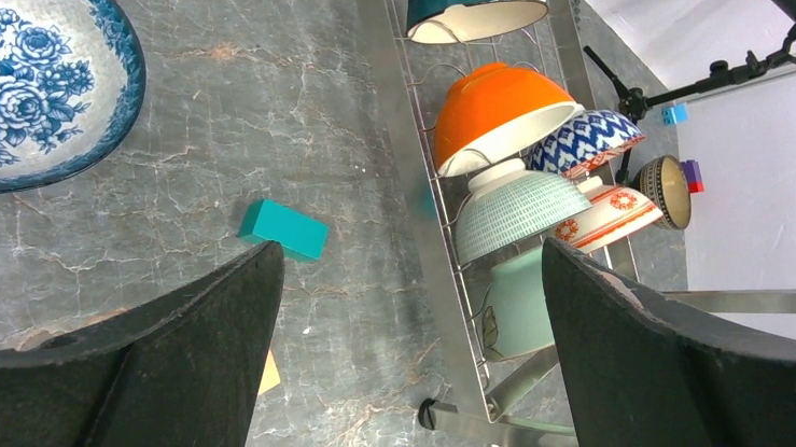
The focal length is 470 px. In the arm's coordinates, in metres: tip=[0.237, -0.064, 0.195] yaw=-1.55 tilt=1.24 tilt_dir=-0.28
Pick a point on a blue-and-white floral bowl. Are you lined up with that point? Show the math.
Blue-and-white floral bowl: pixel (49, 69)
Spot straight below the gripper: (212, 277)
Offset right in the picture ≈ -0.097 m
Offset up in the picture ≈ 0.102 m
Picture right, in the arm's axes = (cos(yaw), sin(yaw)) = (cos(-1.55), sin(-1.55)) = (0.021, -1.000)
Picture up, in the arm's axes = (-sin(yaw), cos(yaw)) = (1.000, 0.021)
Move = offset right × picture right + offset up × picture up = -0.097 × (0.021, -1.000) + 0.102 × (1.000, 0.021) = (0.100, 0.099) m
New position = tip + move = (0.237, -0.064) + (0.100, 0.099) = (0.337, 0.035) m
Distance to move = √(0.100² + 0.099²) = 0.141 m
Lined up (within 0.02 m)? 0.141 ≥ 0.02, so no
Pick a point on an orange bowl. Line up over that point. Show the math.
Orange bowl: pixel (508, 107)
Spot straight below the gripper: (212, 277)
Offset right in the picture ≈ 0.144 m
Offset up in the picture ≈ 0.112 m
Picture right, in the arm's axes = (cos(yaw), sin(yaw)) = (cos(-1.55), sin(-1.55)) = (0.021, -1.000)
Picture up, in the arm's axes = (-sin(yaw), cos(yaw)) = (1.000, 0.021)
Move = offset right × picture right + offset up × picture up = 0.144 × (0.021, -1.000) + 0.112 × (1.000, 0.021) = (0.115, -0.142) m
New position = tip + move = (0.237, -0.064) + (0.115, -0.142) = (0.352, -0.206) m
Distance to move = √(0.115² + (-0.142)²) = 0.183 m
Lined up to begin with (within 0.02 m)? 0.183 ≥ 0.02, so no
